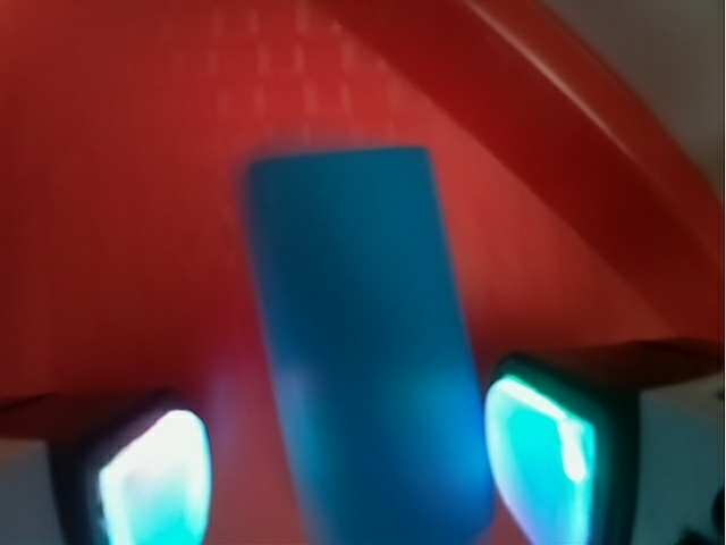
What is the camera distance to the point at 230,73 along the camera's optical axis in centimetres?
7.7

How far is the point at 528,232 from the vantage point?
83mm

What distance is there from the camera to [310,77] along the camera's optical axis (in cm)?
7.9

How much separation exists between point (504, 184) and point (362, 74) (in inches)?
1.56

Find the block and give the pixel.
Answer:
[363, 341]

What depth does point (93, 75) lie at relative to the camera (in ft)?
0.243

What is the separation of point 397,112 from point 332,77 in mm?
16

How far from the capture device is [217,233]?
0.239 ft

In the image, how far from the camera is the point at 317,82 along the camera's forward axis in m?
0.079

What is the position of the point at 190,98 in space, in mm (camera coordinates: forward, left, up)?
(76, 32, 38)

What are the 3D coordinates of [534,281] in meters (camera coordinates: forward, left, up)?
(0.081, -0.042, -0.001)

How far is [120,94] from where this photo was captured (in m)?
0.075

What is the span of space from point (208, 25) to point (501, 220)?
0.077 m

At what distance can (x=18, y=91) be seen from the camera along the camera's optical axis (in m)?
0.071
